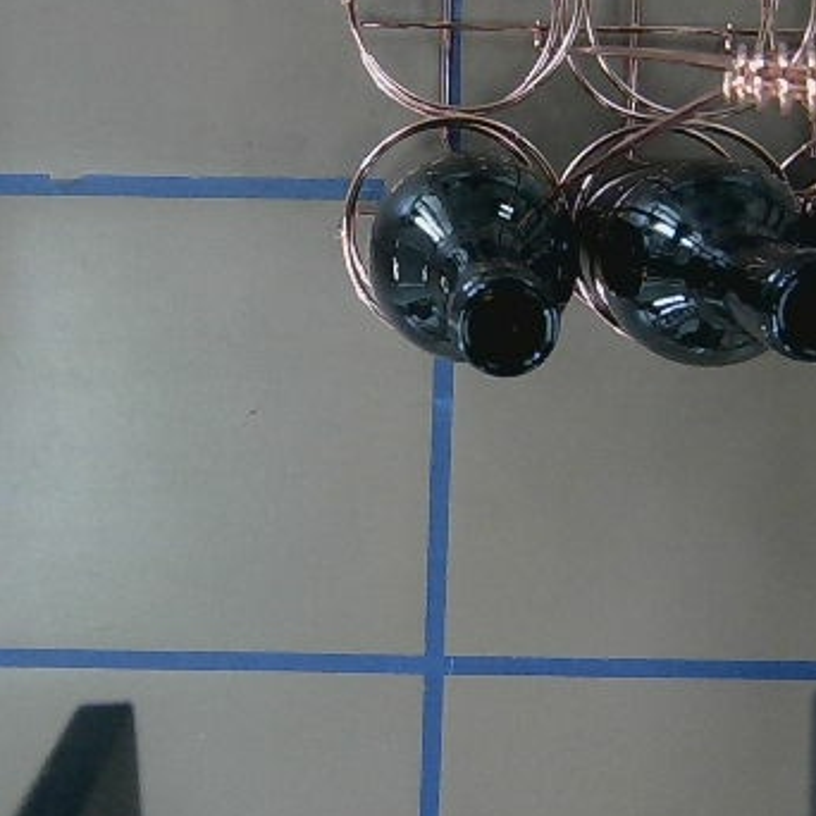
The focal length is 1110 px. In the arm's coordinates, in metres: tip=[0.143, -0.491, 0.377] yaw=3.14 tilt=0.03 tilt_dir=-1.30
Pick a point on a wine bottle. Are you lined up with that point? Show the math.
Wine bottle: pixel (471, 239)
Spot straight below the gripper: (417, 363)
Gap right in the image ≈ 0.016 m
Gap up in the image ≈ 0.063 m
Image right, in the arm's axes = (cos(yaw), sin(yaw)) = (cos(3.14), sin(3.14)) = (-1.000, 0.002)
Image up, in the arm's axes = (-sin(yaw), cos(yaw)) = (-0.002, -1.000)
Move = gap right × image right + gap up × image up = 0.016 × (-1.000, 0.002) + 0.063 × (-0.002, -1.000) = (-0.016, -0.063) m
New position = tip + move = (0.143, -0.491) + (-0.016, -0.063) = (0.127, -0.554) m
Distance to move = √((-0.016)² + (-0.063)²) = 0.065 m
Lined up (within 0.02 m)? 0.065 ≥ 0.02, so no
